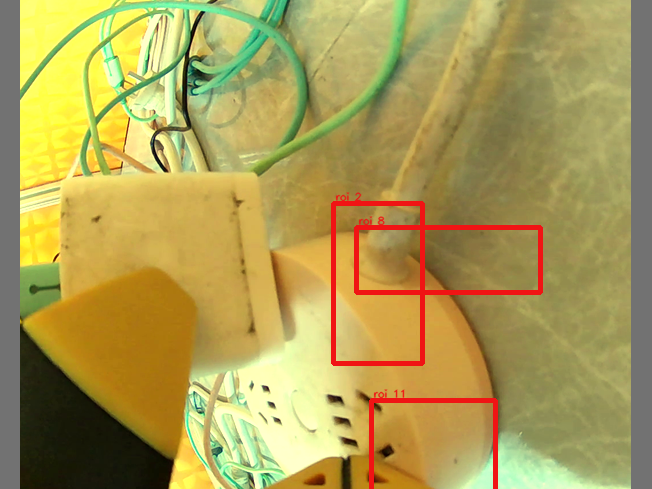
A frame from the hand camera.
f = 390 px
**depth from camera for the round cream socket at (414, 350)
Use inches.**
3.0in

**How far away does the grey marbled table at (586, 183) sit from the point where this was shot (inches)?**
2.3in

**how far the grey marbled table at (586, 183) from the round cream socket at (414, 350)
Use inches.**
1.9in

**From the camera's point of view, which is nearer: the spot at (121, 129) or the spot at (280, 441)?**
The spot at (280, 441)

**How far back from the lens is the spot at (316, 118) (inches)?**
4.9in

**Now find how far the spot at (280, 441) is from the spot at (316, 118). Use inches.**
4.5in

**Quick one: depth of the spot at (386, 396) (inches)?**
3.0in

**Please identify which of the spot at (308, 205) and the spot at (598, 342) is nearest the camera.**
The spot at (598, 342)

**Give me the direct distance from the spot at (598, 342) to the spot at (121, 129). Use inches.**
25.5in

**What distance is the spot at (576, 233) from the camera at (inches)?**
2.5in

